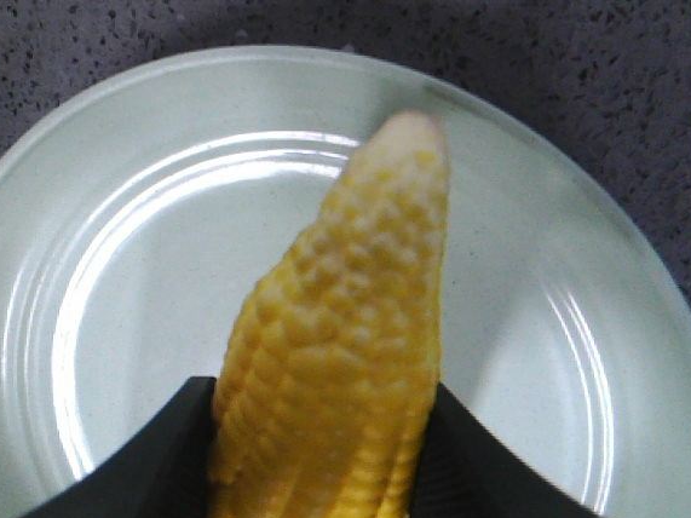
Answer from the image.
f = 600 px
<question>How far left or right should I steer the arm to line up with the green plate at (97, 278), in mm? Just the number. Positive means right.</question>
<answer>-62</answer>
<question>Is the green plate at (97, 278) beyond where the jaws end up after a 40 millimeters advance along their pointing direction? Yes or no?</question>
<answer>Yes.</answer>
